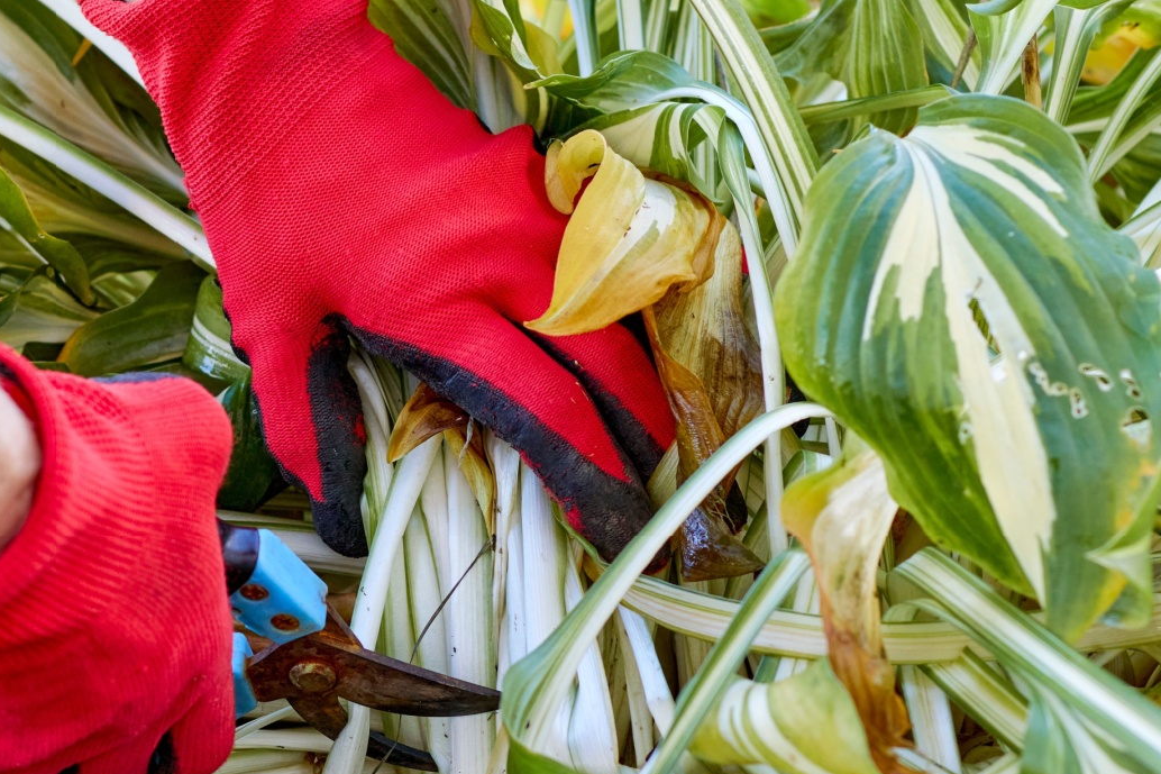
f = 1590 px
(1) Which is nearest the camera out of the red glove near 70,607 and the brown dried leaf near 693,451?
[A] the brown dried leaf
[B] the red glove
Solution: [B] the red glove
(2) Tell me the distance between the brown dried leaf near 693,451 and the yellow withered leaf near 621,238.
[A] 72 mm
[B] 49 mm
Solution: [A] 72 mm
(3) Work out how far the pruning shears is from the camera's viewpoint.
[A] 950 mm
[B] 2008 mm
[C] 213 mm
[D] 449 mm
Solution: [D] 449 mm
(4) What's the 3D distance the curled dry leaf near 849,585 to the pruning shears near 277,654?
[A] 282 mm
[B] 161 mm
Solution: [B] 161 mm
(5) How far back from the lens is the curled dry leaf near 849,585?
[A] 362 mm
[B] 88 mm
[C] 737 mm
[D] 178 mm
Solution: [A] 362 mm
